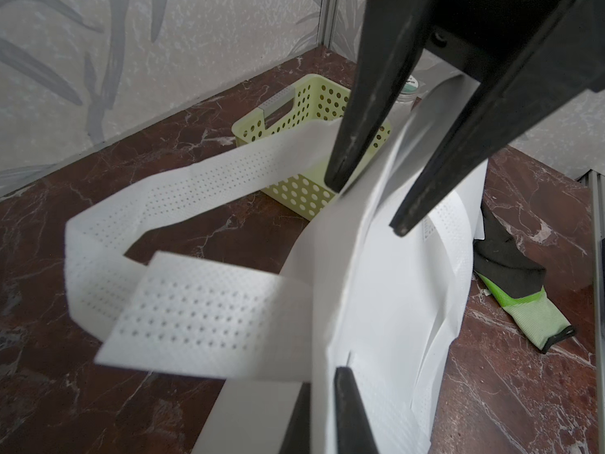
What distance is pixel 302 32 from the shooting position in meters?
0.707

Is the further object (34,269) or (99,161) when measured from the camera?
(99,161)

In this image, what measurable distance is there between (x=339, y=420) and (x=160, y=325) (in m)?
0.048

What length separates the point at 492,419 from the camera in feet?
0.896

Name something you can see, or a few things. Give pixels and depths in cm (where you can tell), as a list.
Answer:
- strap handle (176,305): 6.9 cm
- bag (383,300)

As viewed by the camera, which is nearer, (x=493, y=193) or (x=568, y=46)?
(x=568, y=46)

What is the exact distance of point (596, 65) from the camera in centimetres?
6.0

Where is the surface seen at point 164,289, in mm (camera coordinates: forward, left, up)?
(70, 33, -14)

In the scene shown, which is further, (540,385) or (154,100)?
(154,100)

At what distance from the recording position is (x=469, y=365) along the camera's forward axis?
30.3cm

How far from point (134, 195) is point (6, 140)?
379 millimetres

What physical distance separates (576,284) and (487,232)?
156 millimetres

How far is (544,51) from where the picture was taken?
0.207 ft

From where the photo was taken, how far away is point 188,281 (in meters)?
0.071

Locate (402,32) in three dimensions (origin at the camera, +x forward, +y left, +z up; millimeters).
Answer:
(75, -29, 52)

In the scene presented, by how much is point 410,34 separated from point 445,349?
0.209 meters

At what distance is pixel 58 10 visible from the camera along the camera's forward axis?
351 mm

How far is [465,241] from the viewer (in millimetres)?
177
